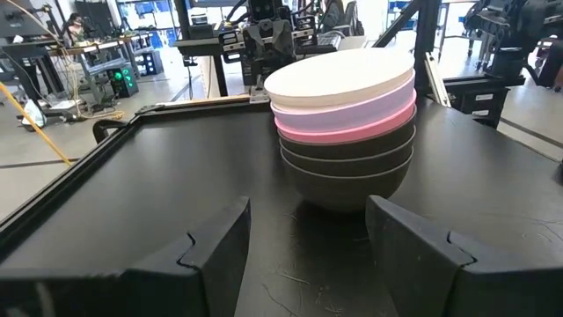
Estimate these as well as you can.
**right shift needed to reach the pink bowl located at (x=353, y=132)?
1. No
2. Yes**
2. Yes

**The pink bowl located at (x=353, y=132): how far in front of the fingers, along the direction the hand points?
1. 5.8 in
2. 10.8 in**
1. 5.8 in

